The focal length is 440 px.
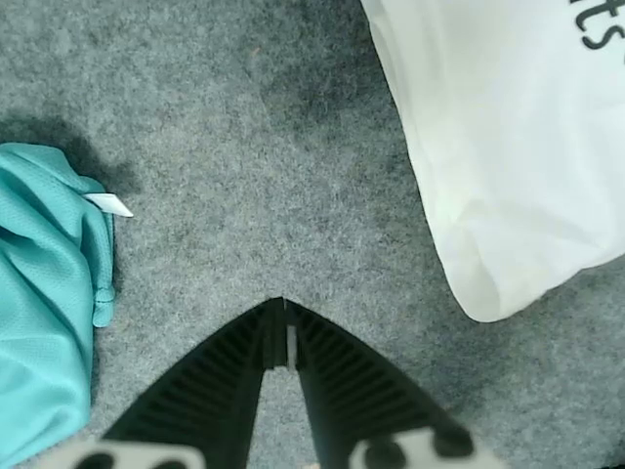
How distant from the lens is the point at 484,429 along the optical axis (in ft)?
0.782

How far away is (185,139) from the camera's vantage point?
0.558ft

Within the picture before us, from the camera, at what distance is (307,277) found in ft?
0.651

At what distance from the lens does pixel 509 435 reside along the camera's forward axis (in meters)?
0.240

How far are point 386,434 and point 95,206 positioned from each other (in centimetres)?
13.9

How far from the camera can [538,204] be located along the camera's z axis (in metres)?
0.168

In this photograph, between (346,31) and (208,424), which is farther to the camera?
(346,31)

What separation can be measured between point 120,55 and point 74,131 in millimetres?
34

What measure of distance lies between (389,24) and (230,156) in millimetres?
75

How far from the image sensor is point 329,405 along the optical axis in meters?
0.091

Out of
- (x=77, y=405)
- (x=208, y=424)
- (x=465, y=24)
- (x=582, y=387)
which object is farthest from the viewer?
(x=582, y=387)

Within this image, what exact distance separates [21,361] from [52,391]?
0.026 meters

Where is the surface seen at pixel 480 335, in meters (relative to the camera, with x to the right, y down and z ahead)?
(0.083, 0.049, 0.216)

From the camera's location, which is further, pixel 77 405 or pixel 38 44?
pixel 77 405

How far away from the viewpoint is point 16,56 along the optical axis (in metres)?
0.155

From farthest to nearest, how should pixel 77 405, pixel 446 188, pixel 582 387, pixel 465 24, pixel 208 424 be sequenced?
pixel 582 387 > pixel 77 405 > pixel 446 188 > pixel 465 24 > pixel 208 424

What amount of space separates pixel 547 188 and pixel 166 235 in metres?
0.153

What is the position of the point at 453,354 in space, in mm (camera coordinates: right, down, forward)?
(71, 59, 219)

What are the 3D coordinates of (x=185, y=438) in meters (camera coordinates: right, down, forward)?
(-0.023, 0.037, 0.081)

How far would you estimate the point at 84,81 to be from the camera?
160 millimetres

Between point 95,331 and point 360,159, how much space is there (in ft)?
0.475

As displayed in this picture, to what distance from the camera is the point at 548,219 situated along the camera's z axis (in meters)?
0.166
